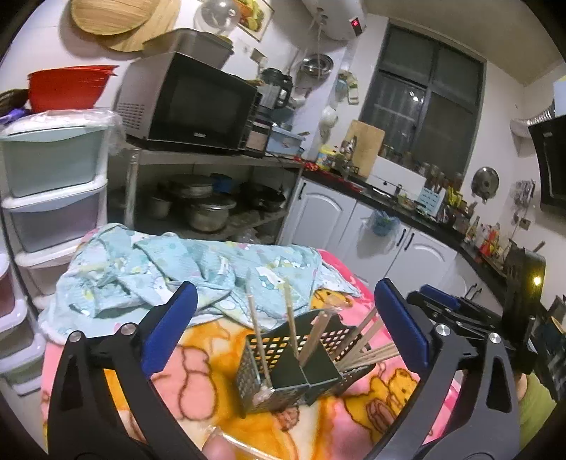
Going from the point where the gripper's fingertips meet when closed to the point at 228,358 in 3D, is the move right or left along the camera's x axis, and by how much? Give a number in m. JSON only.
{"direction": "left", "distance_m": 0.089}

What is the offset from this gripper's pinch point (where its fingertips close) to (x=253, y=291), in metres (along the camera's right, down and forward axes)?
(-0.059, 0.100, 0.300)

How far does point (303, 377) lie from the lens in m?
0.212

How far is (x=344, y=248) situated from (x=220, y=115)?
1179mm

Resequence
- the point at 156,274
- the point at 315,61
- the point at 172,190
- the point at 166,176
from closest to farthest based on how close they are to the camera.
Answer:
the point at 156,274
the point at 172,190
the point at 166,176
the point at 315,61

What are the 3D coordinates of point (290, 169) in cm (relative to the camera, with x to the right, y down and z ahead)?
(5.5, -38.9, 149.6)

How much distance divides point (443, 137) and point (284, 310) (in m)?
2.099

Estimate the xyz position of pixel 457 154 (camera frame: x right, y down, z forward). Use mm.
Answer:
(1612, -654, 1459)

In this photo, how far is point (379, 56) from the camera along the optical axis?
4.873ft

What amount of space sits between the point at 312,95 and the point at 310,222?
3.453 ft

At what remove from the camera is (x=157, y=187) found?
85.9 centimetres

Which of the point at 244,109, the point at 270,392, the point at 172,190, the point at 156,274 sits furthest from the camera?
the point at 172,190

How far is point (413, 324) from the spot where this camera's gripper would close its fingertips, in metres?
0.081

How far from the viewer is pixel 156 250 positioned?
1.333 feet

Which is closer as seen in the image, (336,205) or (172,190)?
(172,190)

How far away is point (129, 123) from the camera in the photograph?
492 millimetres

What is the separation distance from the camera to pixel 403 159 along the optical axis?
168.0 cm

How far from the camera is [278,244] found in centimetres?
167.8

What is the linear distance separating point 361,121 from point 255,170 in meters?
1.112

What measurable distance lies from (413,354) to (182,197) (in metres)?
0.928

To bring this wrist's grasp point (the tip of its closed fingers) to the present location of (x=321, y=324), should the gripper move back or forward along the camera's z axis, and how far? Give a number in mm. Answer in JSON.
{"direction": "forward", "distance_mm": 72}

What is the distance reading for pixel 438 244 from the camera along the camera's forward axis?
1.178 metres

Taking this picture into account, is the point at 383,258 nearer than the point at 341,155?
Yes

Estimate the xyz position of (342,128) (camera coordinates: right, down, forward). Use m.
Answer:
(0.546, -0.884, 1.819)

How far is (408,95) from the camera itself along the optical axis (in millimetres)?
1605

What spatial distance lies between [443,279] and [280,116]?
1562 millimetres
